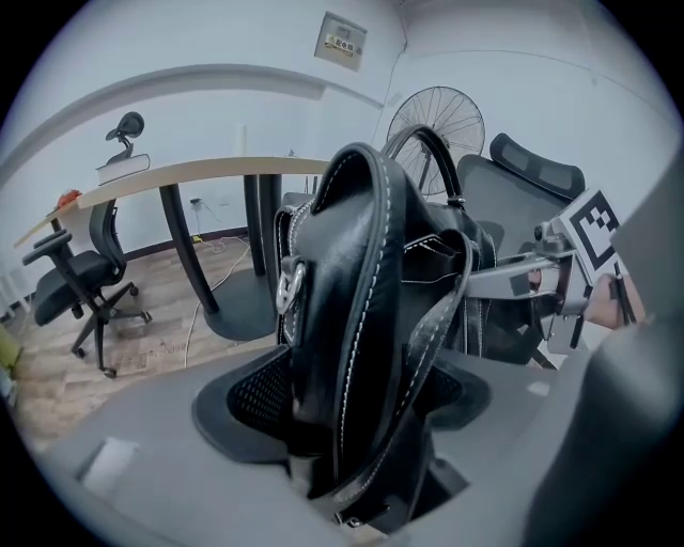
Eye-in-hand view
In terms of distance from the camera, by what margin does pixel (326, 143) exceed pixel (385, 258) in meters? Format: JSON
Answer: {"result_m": 1.163}
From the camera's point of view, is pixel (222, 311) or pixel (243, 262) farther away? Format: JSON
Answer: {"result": "pixel (243, 262)"}
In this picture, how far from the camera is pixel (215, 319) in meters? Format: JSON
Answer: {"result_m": 0.704}
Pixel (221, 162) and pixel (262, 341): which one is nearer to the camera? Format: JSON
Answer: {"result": "pixel (221, 162)"}
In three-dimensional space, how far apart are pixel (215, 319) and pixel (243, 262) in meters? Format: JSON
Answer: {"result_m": 0.530}
